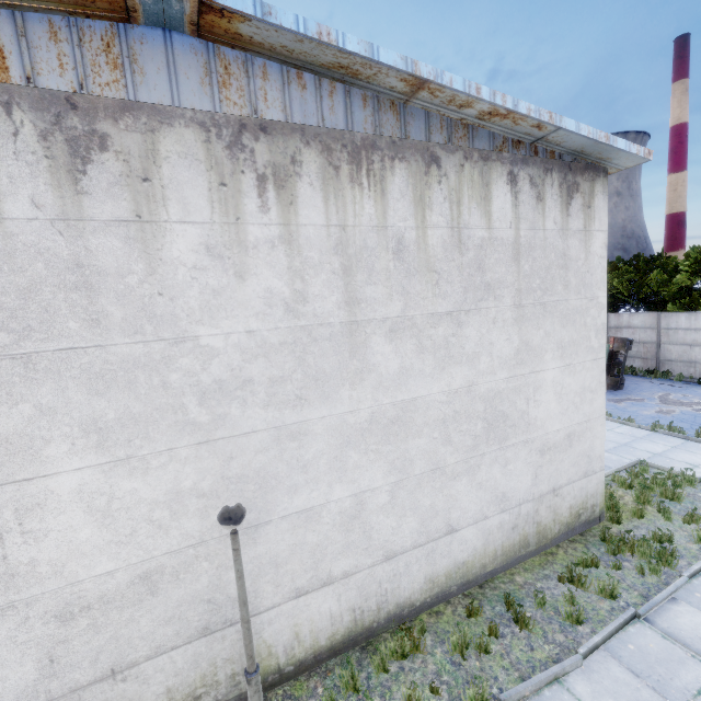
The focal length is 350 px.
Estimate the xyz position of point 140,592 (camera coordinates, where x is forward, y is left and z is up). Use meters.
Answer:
(4.37, 2.62, -3.01)

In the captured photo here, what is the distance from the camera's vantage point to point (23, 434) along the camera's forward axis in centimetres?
378

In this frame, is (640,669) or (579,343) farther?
(579,343)

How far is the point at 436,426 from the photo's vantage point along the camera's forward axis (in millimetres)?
6066

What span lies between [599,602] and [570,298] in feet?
18.5

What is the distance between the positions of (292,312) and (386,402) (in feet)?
6.77

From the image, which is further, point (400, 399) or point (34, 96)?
point (400, 399)

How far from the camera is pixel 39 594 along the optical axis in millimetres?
3949

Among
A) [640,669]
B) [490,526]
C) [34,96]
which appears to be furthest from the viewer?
[490,526]

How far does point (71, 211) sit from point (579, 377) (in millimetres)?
9047

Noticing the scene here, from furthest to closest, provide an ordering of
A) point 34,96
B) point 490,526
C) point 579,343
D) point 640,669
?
1. point 579,343
2. point 490,526
3. point 640,669
4. point 34,96

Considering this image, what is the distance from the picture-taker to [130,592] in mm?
4324

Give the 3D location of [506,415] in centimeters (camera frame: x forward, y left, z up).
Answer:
(674, -300, -125)

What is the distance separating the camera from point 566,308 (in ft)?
23.6

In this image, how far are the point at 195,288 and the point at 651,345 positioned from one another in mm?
26225

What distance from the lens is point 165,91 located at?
4051 mm

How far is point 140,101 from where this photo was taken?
3961 millimetres

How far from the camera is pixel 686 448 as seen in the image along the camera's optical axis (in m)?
11.6

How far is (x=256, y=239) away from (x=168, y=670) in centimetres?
576

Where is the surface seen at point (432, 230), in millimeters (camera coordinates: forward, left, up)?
(5699, -1327, 1950)

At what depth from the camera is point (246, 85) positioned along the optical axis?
4.40 m

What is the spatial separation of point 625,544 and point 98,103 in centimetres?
1133
